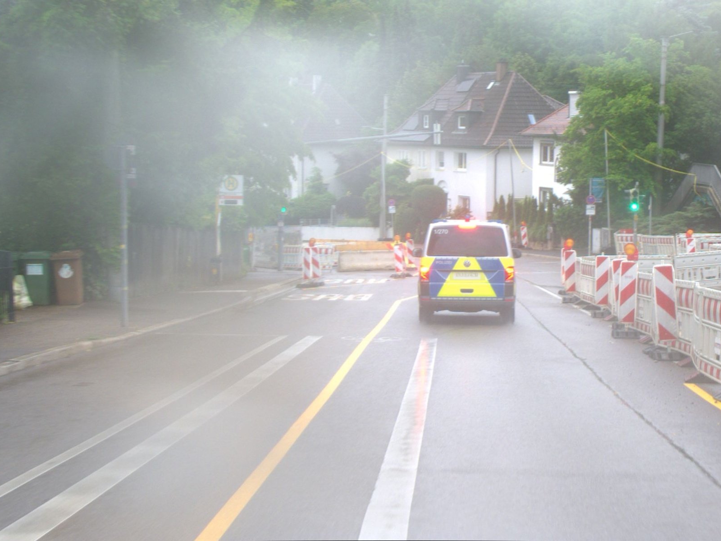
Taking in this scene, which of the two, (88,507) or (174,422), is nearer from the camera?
(88,507)

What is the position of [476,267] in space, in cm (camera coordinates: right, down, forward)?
(214, -5, 2833)

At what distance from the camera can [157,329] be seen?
2512cm

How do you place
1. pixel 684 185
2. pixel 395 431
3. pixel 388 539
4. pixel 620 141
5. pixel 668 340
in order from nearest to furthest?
pixel 388 539 → pixel 395 431 → pixel 668 340 → pixel 620 141 → pixel 684 185

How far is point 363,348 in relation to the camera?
73.7 ft

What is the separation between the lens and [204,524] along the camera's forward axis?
8543 millimetres

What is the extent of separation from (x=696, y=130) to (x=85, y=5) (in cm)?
4866

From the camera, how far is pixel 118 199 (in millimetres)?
30150

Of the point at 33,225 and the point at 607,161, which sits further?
the point at 607,161

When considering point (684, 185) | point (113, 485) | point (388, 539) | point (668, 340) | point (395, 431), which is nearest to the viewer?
point (388, 539)

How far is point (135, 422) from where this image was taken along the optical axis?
13.2 m

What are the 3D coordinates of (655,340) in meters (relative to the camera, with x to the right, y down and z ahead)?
(4.72, 1.10, 24.63)

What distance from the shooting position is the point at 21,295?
26.2 metres

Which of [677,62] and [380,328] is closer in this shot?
[380,328]

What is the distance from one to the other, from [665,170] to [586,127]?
15.0 feet

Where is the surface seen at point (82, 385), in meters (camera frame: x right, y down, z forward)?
(-2.97, 1.22, 16.53)

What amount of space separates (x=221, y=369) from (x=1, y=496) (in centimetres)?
918

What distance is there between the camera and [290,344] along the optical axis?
76.3ft

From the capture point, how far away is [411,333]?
85.6ft

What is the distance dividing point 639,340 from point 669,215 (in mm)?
48572

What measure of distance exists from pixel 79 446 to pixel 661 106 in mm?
62118

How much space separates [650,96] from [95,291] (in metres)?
45.4

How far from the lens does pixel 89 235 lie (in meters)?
31.8
